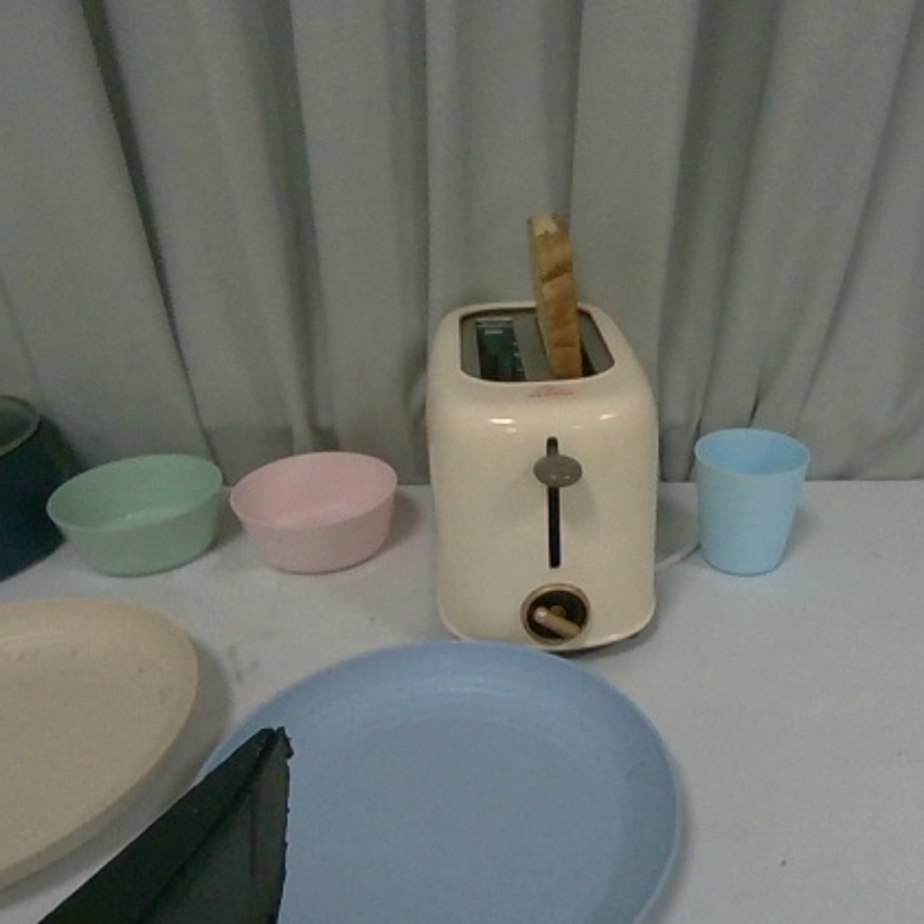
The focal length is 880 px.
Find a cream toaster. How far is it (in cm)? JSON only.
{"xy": [545, 462], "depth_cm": 45.4}
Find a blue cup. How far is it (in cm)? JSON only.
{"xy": [729, 477], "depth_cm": 58.1}
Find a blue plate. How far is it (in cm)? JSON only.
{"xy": [486, 795], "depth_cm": 43.5}
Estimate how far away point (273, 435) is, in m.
0.71
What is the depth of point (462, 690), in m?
0.50
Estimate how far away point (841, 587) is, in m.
0.60
